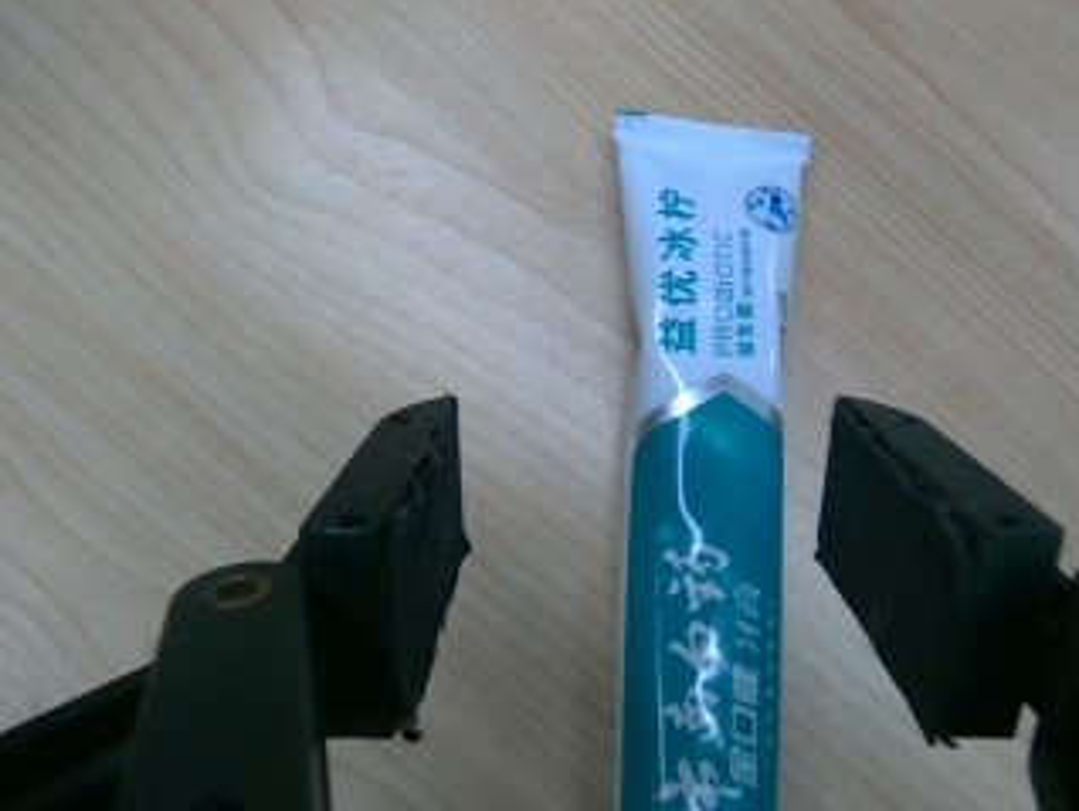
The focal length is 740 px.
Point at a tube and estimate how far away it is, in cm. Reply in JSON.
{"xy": [704, 507], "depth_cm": 14.3}
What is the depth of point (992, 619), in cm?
7.0
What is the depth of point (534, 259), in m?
0.17
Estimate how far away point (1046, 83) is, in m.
0.18
